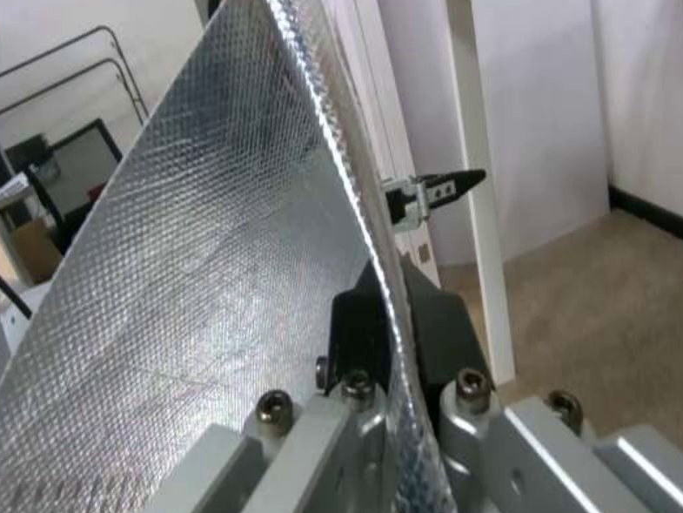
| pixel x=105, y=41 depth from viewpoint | 289.2 centimeters |
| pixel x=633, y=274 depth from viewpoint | 105.9 centimeters |
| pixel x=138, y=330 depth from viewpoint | 17.1 centimeters |
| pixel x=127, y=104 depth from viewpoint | 297.3 centimeters |
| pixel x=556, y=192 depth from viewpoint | 130.2 centimeters |
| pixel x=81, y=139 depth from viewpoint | 212.4 centimeters |
